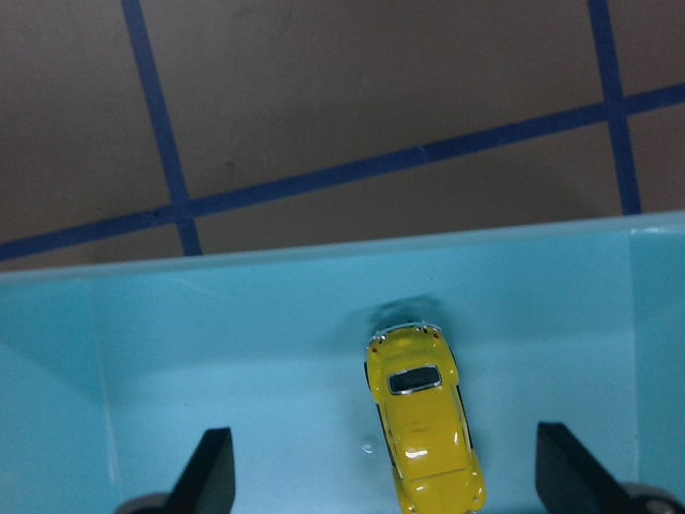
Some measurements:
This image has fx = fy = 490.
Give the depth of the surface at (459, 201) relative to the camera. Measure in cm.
about 27 cm
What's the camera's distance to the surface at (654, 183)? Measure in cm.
about 26 cm
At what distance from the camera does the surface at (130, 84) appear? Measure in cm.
about 27 cm
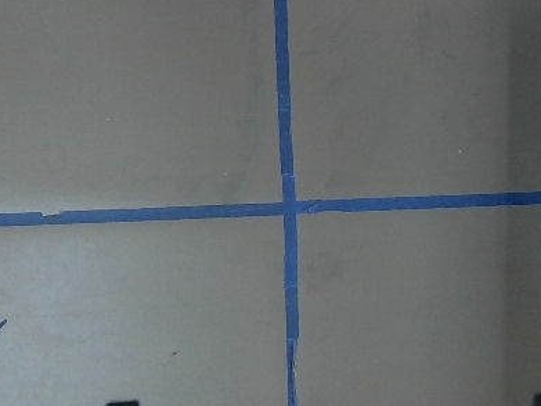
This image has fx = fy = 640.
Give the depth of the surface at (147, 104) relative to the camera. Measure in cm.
about 49 cm
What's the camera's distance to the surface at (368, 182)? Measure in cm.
about 50 cm
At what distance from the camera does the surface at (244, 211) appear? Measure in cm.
about 50 cm
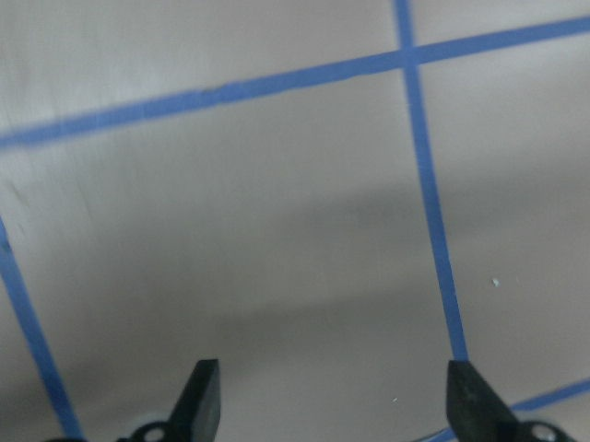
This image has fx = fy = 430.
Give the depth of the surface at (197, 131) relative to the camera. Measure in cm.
about 27 cm
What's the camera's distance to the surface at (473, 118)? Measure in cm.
about 29 cm
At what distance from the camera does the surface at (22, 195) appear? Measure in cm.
about 26 cm
